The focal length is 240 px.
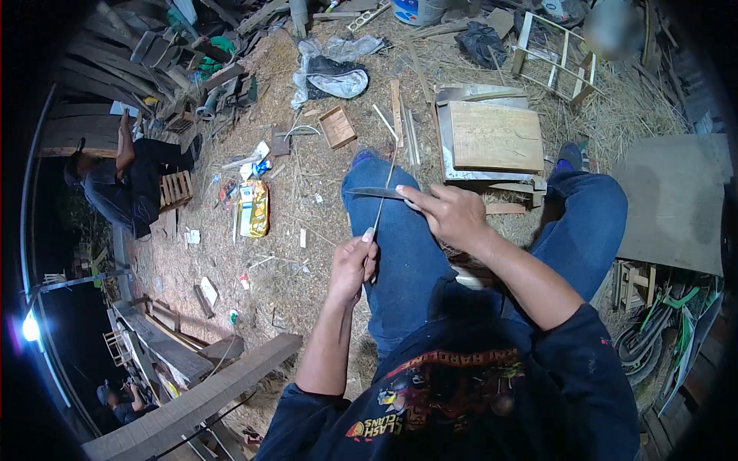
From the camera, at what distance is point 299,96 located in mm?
885

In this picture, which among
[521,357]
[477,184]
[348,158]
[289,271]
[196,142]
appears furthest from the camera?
[196,142]

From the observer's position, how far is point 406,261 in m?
0.400

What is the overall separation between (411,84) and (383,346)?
92.9cm

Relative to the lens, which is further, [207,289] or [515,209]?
[207,289]

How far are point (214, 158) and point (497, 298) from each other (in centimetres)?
152.3

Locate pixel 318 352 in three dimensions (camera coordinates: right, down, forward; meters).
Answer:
(-0.102, 0.198, 0.363)

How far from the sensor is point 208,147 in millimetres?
1120

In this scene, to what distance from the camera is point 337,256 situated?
14.48 inches

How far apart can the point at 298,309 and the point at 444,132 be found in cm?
92.7

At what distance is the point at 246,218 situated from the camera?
3.480ft

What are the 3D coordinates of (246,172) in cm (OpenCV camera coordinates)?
(-66.1, -32.3, 102.5)

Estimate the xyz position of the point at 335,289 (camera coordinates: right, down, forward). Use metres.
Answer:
(-0.067, 0.082, 0.360)

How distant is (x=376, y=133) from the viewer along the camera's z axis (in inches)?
35.27

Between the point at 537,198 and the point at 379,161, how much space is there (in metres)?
0.665

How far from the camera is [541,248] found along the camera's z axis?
424 millimetres

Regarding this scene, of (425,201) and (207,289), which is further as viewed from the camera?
(207,289)

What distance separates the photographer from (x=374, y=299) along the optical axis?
0.448 meters

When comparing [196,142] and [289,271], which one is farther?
[196,142]

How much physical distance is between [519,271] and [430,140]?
2.150ft

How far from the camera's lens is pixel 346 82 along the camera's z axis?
841 mm

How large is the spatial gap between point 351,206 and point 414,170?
1.691 ft

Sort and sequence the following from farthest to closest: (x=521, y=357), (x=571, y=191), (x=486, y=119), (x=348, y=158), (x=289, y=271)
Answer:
(x=289, y=271), (x=348, y=158), (x=486, y=119), (x=571, y=191), (x=521, y=357)
